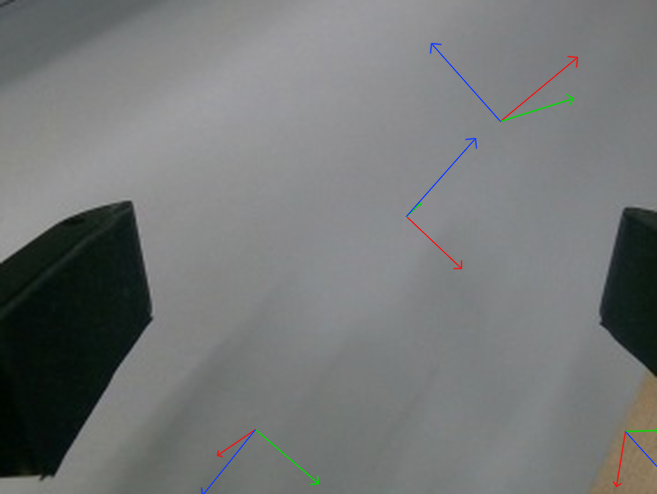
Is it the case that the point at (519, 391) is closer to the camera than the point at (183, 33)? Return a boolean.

true

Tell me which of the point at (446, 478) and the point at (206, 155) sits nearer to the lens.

the point at (446, 478)

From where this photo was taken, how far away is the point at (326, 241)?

0.150 m

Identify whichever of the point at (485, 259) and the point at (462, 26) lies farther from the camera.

the point at (462, 26)

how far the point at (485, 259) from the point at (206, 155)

0.094 m

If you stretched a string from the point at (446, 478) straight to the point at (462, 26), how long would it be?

0.174 m

